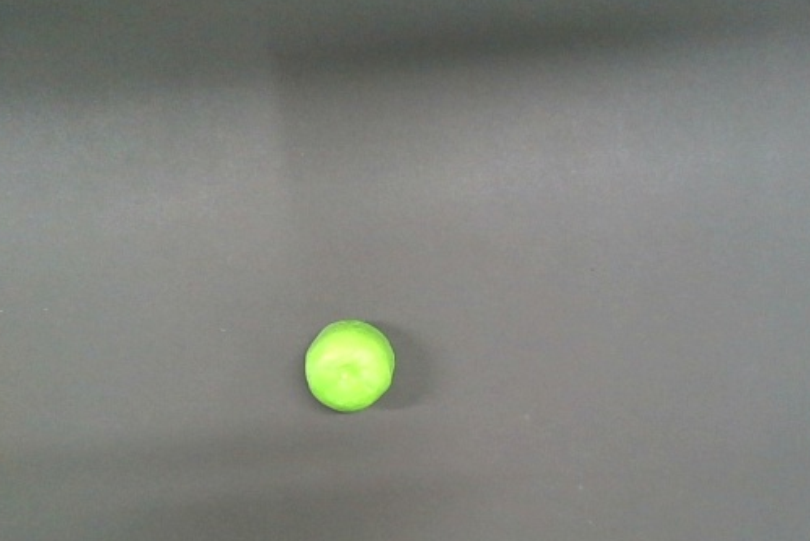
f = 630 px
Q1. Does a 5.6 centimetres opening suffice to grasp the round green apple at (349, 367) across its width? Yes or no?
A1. no

